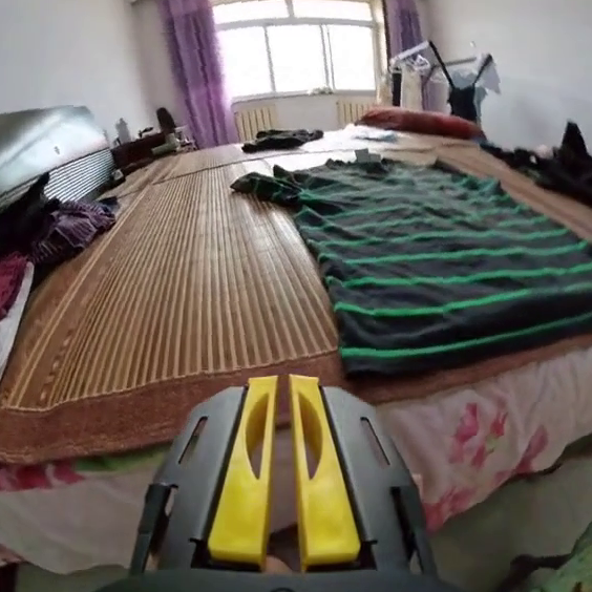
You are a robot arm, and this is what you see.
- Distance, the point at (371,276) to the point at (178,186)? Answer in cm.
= 101.1
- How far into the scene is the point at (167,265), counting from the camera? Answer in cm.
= 55.1
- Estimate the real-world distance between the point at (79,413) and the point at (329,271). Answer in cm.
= 39.4
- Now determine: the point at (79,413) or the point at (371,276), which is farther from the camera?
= point at (371,276)
